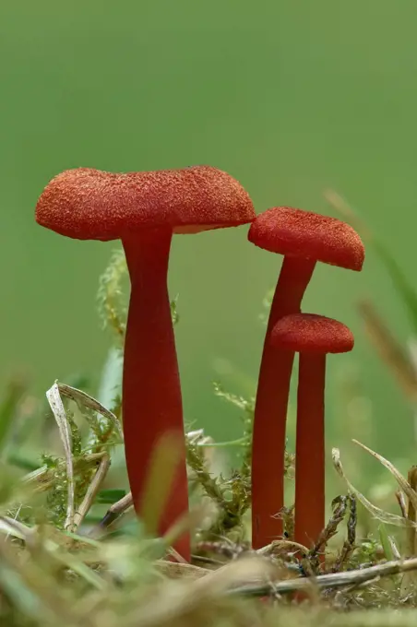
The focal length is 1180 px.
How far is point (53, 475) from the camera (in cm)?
14.4
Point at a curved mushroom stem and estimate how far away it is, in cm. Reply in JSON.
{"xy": [153, 378], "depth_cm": 14.1}
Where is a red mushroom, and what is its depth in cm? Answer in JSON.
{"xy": [149, 299], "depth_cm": 14.0}
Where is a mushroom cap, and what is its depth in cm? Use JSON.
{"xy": [141, 201], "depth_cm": 12.8}
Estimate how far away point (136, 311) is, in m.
0.14
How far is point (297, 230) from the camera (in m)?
0.13
